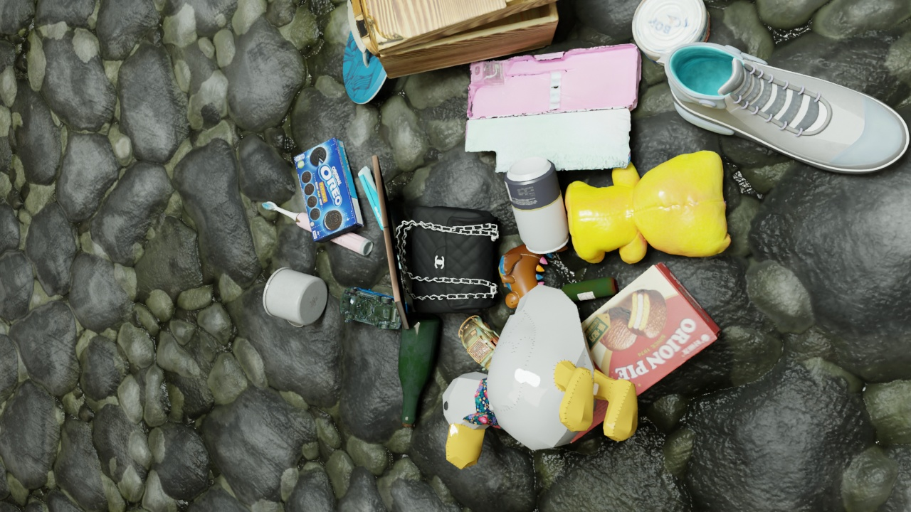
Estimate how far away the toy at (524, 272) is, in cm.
88.4
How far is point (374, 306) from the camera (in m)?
0.991
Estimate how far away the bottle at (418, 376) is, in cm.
98.0
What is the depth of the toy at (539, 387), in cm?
79.8
